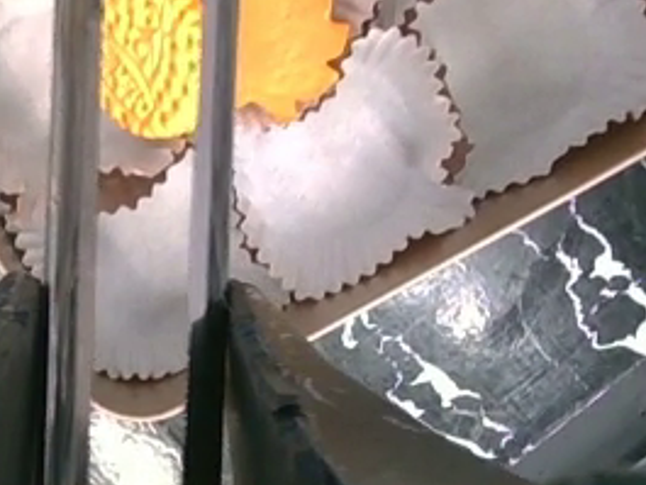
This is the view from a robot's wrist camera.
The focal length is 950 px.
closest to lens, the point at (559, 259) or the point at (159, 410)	the point at (159, 410)
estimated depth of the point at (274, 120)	0.270 metres
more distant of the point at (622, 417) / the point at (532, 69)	the point at (622, 417)
